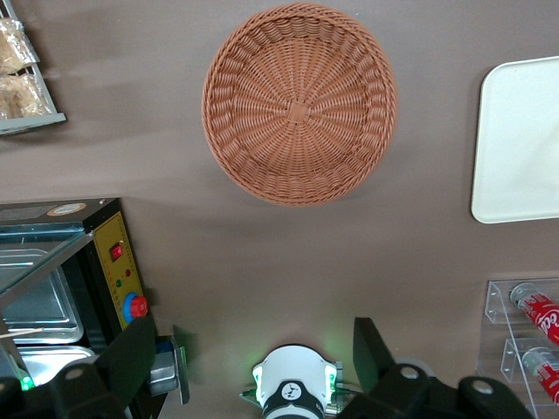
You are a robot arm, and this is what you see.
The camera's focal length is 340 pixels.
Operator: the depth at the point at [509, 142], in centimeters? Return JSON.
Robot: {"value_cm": 55.7}
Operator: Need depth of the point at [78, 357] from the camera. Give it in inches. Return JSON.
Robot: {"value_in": 24.7}
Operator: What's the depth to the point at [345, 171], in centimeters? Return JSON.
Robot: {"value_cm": 56.1}
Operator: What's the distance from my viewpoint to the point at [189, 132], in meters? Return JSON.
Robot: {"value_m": 0.585}
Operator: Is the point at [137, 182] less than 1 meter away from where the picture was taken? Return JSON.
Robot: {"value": true}
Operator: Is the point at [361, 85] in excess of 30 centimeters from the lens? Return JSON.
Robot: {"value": true}
